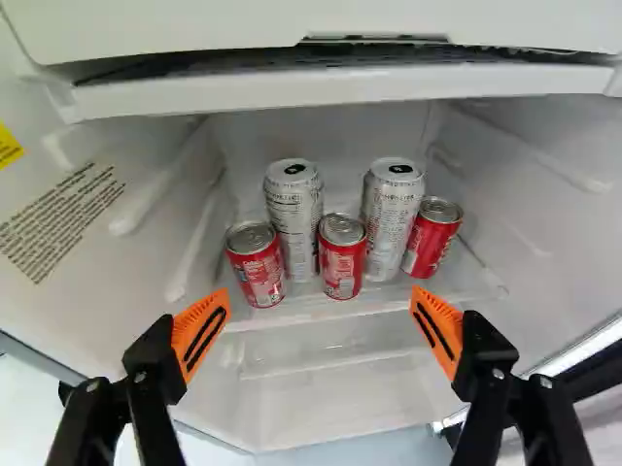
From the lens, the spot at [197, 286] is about 0.270m away.
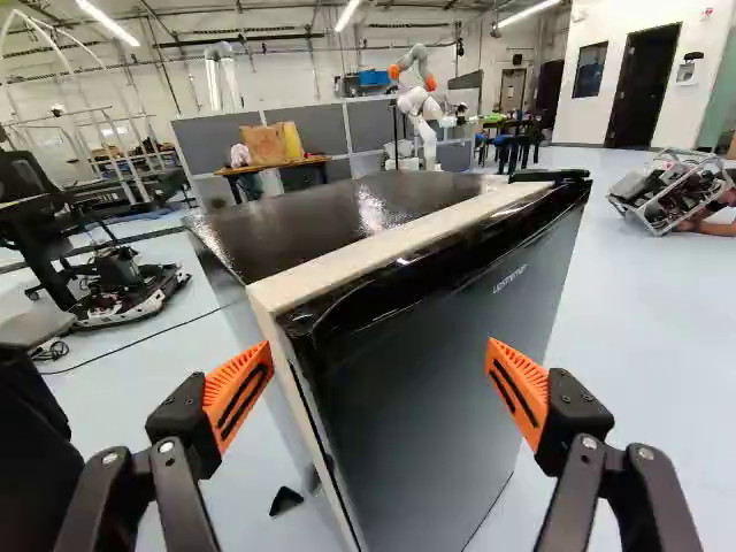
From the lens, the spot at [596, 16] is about 5.176m away.
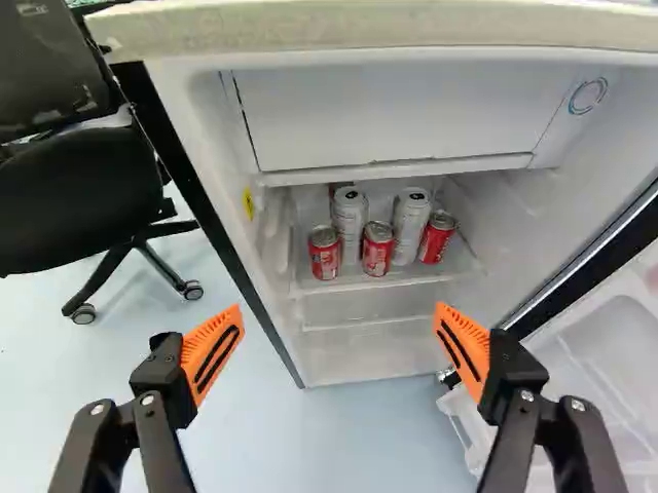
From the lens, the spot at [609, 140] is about 0.254m away.
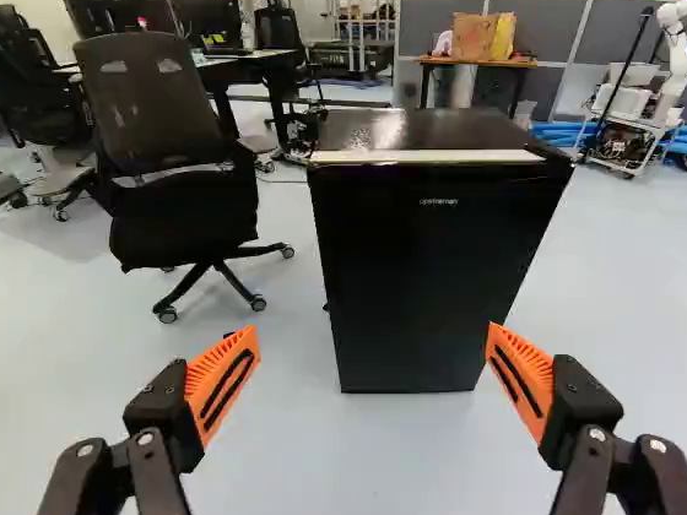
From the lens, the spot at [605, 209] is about 1.776m away.
